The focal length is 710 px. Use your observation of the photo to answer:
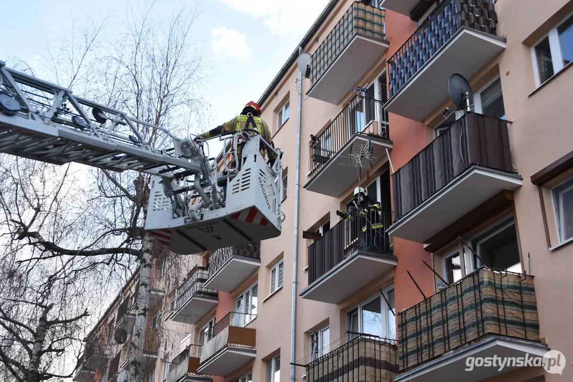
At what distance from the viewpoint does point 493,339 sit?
35.3 ft

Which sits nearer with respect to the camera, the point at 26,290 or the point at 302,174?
the point at 26,290

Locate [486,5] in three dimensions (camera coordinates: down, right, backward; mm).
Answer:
(-3777, 4063, -14477)

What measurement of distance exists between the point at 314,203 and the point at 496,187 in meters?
8.82

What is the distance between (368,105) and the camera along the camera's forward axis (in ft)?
62.5

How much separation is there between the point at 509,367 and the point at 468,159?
362cm

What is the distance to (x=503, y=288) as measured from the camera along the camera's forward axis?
1130 cm

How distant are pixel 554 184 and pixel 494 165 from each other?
1.07m

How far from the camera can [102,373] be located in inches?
712

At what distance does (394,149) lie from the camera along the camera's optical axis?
56.0 feet

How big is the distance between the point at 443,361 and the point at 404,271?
374cm

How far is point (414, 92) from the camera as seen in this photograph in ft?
50.7

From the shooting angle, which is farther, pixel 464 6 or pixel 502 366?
pixel 464 6

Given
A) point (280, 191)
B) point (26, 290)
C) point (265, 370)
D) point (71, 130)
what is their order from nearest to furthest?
point (71, 130)
point (280, 191)
point (26, 290)
point (265, 370)

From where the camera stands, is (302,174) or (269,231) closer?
(269,231)

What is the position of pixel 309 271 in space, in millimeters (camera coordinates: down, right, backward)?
(2037, 578, -18016)

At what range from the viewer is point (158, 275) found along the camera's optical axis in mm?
17625

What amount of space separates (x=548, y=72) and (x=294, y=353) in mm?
10122

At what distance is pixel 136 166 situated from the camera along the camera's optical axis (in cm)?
1199

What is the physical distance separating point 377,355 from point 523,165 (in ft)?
15.0

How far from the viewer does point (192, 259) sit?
31797 mm

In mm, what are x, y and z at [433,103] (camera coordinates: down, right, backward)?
(-1930, 3250, -15719)

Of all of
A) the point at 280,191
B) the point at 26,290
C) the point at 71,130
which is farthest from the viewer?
the point at 26,290
